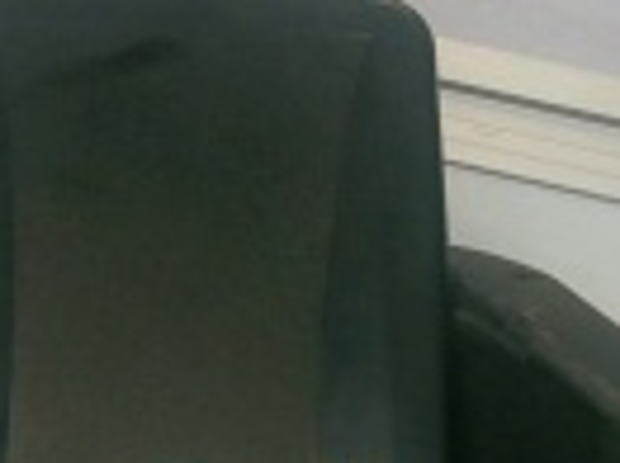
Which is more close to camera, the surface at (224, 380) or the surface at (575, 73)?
The surface at (224, 380) is the nearer one.

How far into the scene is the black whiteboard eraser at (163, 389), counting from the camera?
Looks like 78 millimetres.

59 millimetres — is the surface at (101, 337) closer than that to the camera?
nope

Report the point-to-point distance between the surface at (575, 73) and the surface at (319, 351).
My estimate is 77 millimetres.

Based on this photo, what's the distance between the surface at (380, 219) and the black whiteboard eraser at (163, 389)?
Estimated: 24 millimetres.

